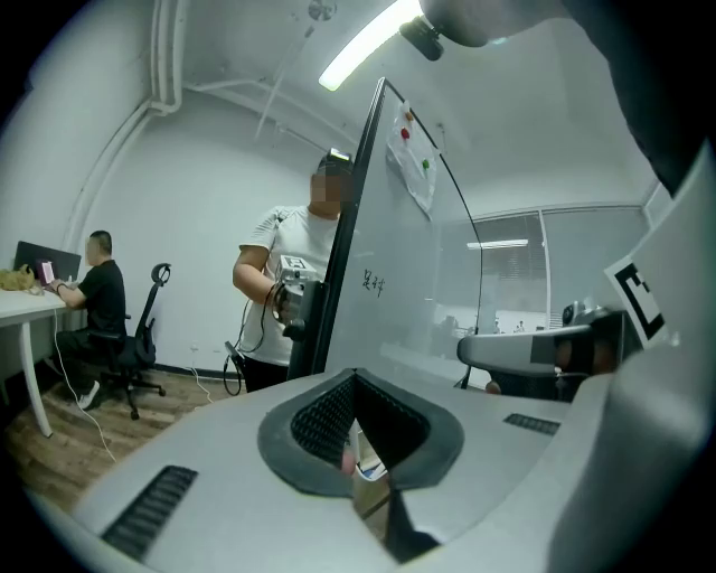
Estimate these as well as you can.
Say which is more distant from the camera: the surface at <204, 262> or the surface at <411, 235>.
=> the surface at <204, 262>
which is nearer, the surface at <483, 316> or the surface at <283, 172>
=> the surface at <483, 316>
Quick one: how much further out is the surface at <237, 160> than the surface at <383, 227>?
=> 1.3 meters
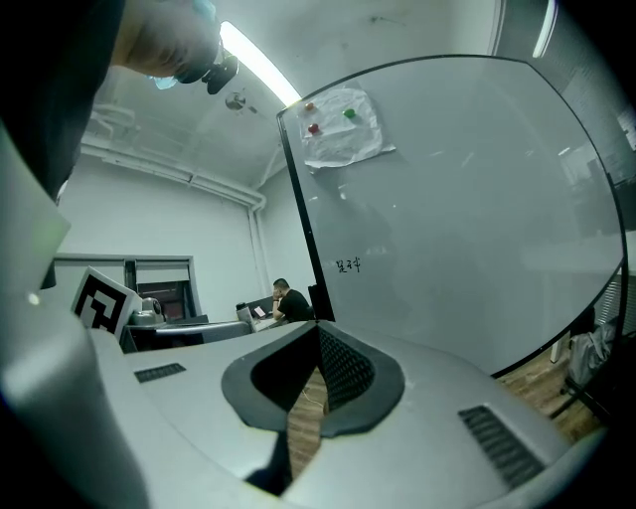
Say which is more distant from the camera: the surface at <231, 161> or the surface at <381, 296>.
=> the surface at <231, 161>
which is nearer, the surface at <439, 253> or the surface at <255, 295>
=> the surface at <439, 253>
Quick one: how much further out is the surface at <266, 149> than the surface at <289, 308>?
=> 0.7 meters
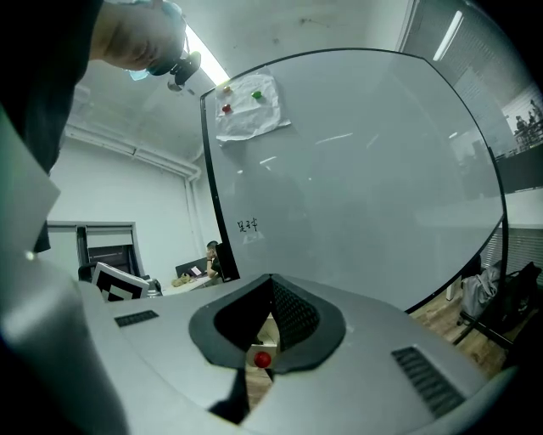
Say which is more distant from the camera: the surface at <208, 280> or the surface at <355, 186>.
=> the surface at <208, 280>
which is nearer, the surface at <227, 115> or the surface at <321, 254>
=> the surface at <321, 254>
